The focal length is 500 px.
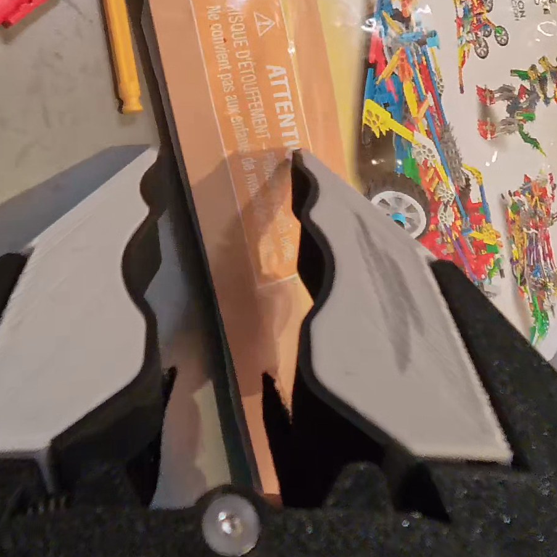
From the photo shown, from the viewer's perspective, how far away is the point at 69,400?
0.224 ft

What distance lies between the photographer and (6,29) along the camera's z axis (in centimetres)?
11.7

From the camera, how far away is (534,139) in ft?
0.846

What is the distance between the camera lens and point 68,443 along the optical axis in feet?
0.212

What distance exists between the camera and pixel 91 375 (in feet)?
0.235

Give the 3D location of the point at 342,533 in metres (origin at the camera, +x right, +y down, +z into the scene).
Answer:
(0.006, 0.025, 0.056)

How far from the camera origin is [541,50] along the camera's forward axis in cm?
25.5

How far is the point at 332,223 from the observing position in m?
0.104

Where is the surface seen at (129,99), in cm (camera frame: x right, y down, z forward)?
(-4.3, -5.2, 13.3)

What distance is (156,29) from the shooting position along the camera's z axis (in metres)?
0.129

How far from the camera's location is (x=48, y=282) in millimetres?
85
